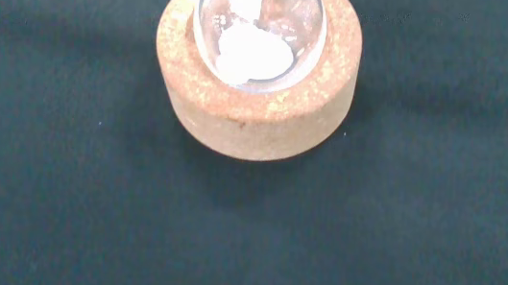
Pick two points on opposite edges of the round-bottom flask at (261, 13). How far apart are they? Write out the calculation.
True size ≈ 4.8 cm
Opposite edges: (194, 13), (324, 13)
Size in the image = 324 − 194 = 130 px
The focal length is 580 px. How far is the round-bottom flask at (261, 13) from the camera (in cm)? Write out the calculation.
Depth = focal length × true size / size in the image = 580 × 4.8 / 130 = 21.4 cm
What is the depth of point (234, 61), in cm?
21.0
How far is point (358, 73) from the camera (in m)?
0.255
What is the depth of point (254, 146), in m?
0.223
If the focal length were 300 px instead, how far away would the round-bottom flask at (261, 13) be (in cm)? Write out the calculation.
Depth = focal length × true size / size in the image = 300 × 4.8 / 130 = 11.1 cm
